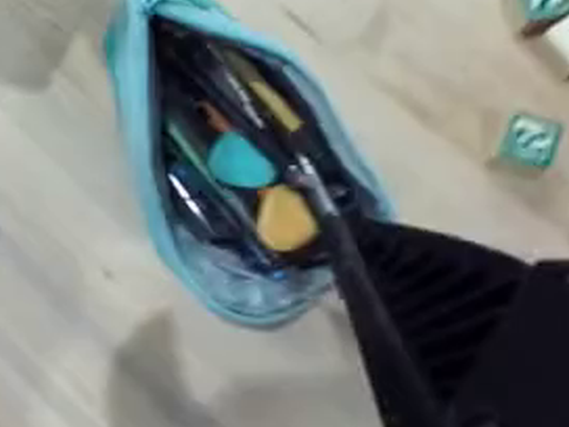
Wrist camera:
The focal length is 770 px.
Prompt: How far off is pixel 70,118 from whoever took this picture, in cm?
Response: approximately 49.6 centimetres

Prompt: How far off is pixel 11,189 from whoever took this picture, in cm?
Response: approximately 48.5 centimetres

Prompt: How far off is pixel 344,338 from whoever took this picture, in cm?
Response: approximately 49.1 centimetres

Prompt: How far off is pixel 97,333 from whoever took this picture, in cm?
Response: approximately 47.8 centimetres

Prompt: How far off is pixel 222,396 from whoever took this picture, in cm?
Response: approximately 48.0 centimetres

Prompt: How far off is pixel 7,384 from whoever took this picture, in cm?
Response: approximately 46.8 centimetres

